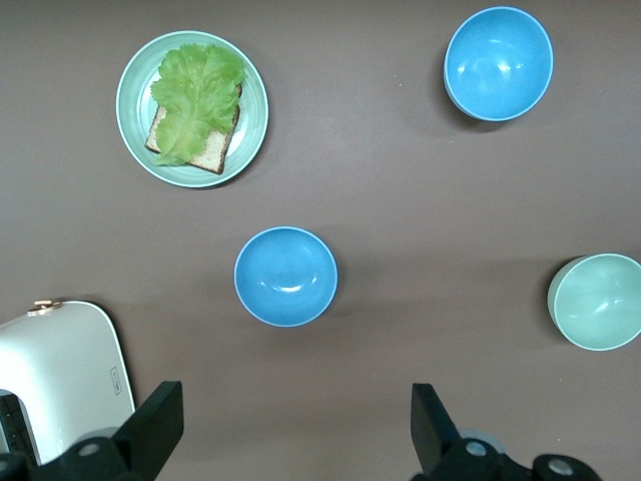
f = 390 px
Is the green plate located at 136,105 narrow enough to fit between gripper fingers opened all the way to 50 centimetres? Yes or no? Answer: yes
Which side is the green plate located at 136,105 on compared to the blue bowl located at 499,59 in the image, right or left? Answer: left
